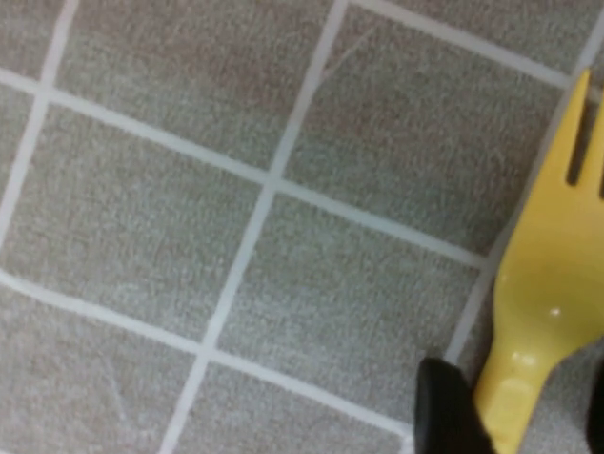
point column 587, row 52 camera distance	11.1 cm
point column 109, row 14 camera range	11.0 cm
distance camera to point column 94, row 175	11.3 cm
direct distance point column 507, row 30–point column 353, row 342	6.7 cm
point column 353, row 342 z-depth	11.8 cm
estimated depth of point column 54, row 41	11.0 cm
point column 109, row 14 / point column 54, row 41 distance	1.1 cm
